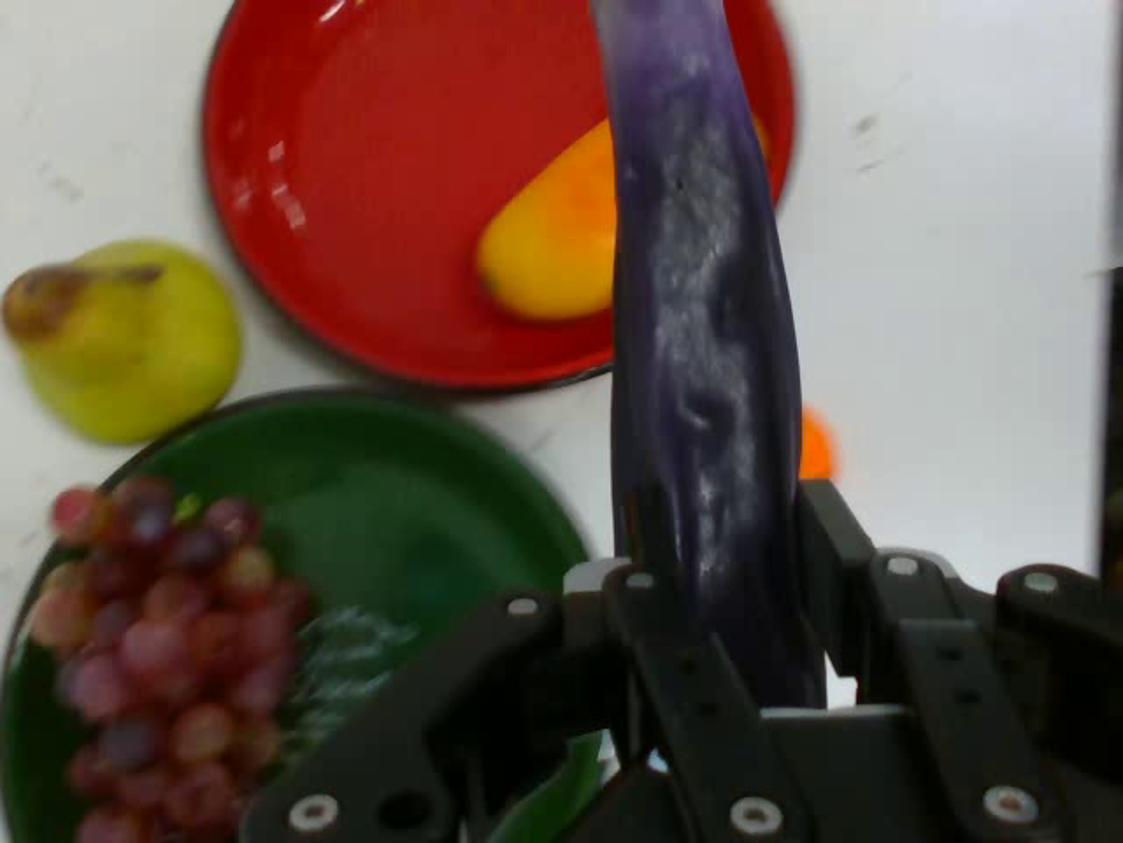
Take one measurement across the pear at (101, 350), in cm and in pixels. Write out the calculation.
Real span ≈ 7.8 cm
Edges: (28, 383), (231, 292)
Apparent span = √((231 - 28)² + (383 - 292)²) = 222 px
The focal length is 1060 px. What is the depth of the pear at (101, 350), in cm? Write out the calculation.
Distance = focal length · real span / apparent span = 1060 · 7.8 / 222 = 37.2 cm
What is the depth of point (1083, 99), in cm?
46.8
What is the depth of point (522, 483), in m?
0.402
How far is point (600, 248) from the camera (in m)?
0.394
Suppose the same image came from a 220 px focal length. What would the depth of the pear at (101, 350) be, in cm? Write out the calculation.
Distance = focal length · real span / apparent span = 220 · 7.8 / 222 = 7.7 cm
